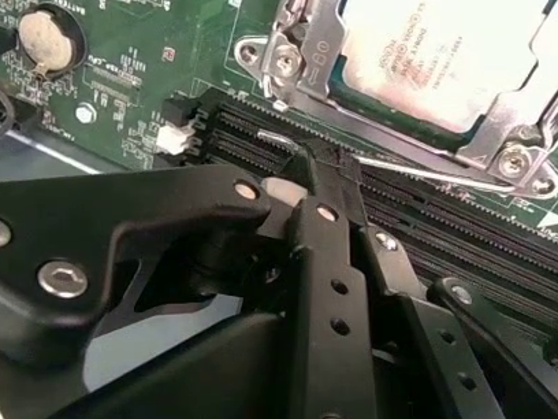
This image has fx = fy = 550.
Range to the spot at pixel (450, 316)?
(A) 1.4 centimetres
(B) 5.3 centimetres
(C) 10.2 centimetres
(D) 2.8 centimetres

C

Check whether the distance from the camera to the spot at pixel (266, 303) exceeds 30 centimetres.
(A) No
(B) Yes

A

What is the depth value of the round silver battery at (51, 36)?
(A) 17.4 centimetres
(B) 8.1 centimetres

A

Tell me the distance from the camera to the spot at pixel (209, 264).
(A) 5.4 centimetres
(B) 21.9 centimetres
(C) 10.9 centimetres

C

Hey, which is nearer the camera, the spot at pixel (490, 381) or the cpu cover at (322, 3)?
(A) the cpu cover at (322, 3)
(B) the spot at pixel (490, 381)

B

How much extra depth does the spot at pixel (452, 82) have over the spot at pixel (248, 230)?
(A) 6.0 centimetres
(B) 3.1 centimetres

B

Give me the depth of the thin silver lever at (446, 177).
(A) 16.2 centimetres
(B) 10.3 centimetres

A

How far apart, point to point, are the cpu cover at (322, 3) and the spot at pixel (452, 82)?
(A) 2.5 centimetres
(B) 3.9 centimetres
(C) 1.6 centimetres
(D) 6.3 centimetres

B

